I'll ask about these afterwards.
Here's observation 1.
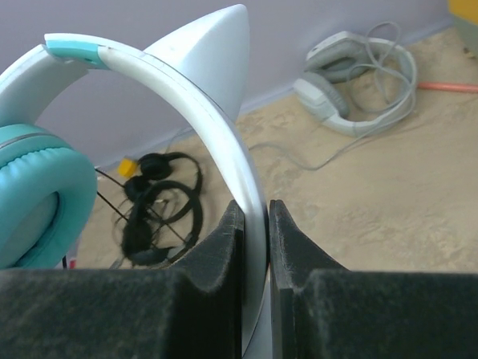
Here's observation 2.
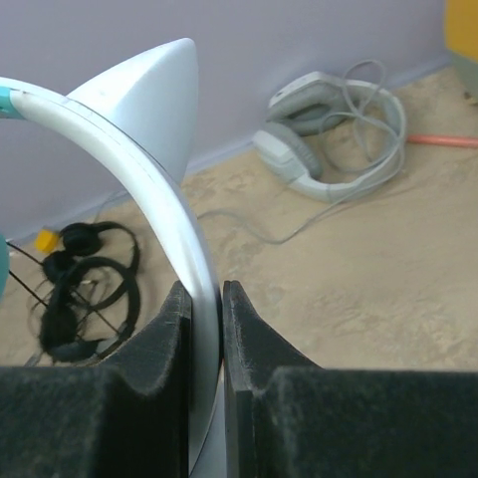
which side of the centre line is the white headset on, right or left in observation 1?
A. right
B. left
A. right
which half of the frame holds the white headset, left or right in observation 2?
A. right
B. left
A. right
